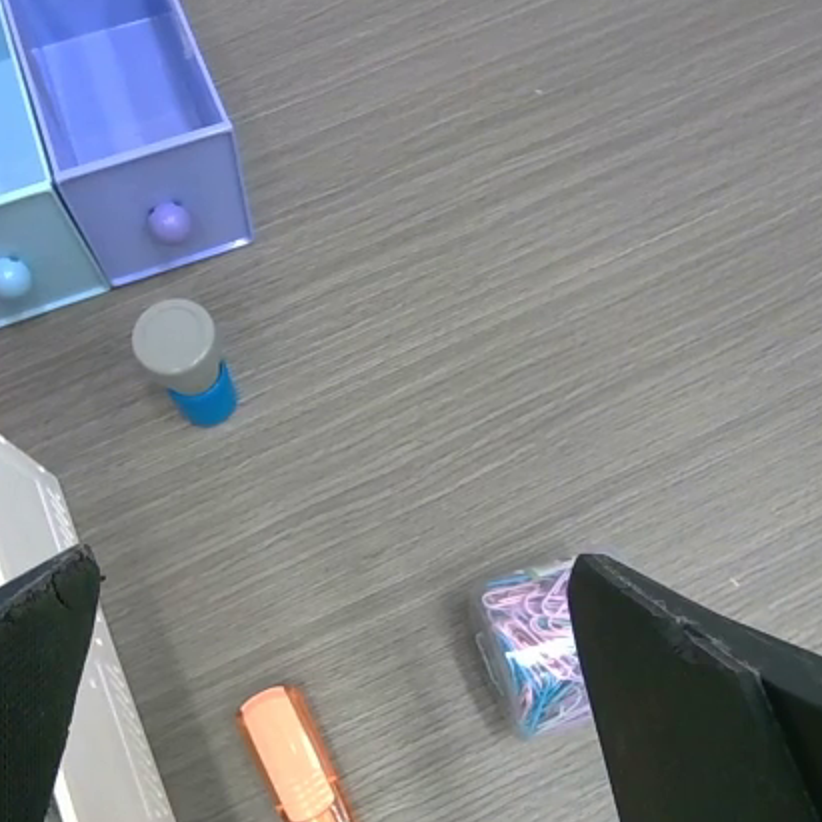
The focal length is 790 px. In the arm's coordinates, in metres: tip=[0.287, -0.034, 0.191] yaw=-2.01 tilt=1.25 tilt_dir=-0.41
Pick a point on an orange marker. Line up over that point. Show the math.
Orange marker: pixel (307, 801)
Where the gripper would land: (380, 672)
Gap right in the image ≈ -0.028 m
Gap up in the image ≈ -0.047 m
Image right, in the arm's axes = (cos(yaw), sin(yaw)) = (cos(-2.01), sin(-2.01)) = (-0.425, -0.905)
Image up, in the arm's axes = (-sin(yaw), cos(yaw)) = (0.905, -0.425)
Move = gap right · image right + gap up · image up = -0.028 · (-0.425, -0.905) + (-0.047) · (0.905, -0.425) = (-0.031, 0.045) m
New position = tip + move = (0.287, -0.034) + (-0.031, 0.045) = (0.256, 0.011) m
Distance to move = √((-0.031)² + 0.045²) = 0.055 m
Lined up before moving (within 0.02 m)? 0.055 ≥ 0.02, so no
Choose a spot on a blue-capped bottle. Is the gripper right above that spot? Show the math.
Blue-capped bottle: pixel (185, 359)
Where the gripper would land: (380, 672)
Gap right in the image ≈ -0.069 m
Gap up in the image ≈ 0.108 m
Image right, in the arm's axes = (cos(yaw), sin(yaw)) = (cos(-2.01), sin(-2.01)) = (-0.425, -0.905)
Image up, in the arm's axes = (-sin(yaw), cos(yaw)) = (0.905, -0.425)
Move = gap right · image right + gap up · image up = -0.069 · (-0.425, -0.905) + 0.108 · (0.905, -0.425) = (0.127, 0.017) m
New position = tip + move = (0.287, -0.034) + (0.127, 0.017) = (0.414, -0.017) m
Distance to move = √(0.127² + 0.017²) = 0.128 m
Lined up (within 0.02 m)? 0.128 ≥ 0.02, so no
